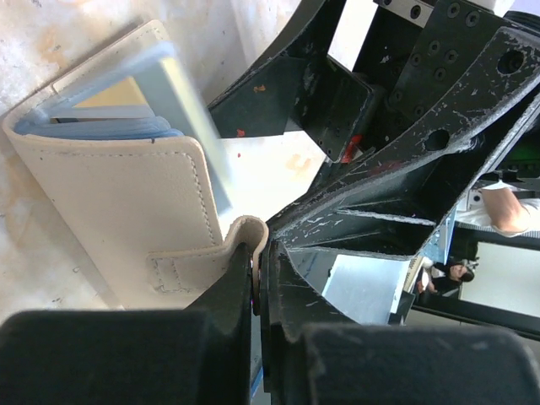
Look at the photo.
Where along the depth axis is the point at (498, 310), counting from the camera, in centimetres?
398.3 centimetres

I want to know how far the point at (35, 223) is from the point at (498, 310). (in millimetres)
4772 millimetres

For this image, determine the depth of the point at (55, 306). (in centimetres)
14.8 centimetres

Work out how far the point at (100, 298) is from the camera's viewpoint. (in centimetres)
16.7 centimetres

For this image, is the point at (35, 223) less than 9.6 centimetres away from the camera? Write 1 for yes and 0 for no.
0

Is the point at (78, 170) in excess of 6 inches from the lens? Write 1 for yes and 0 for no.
0

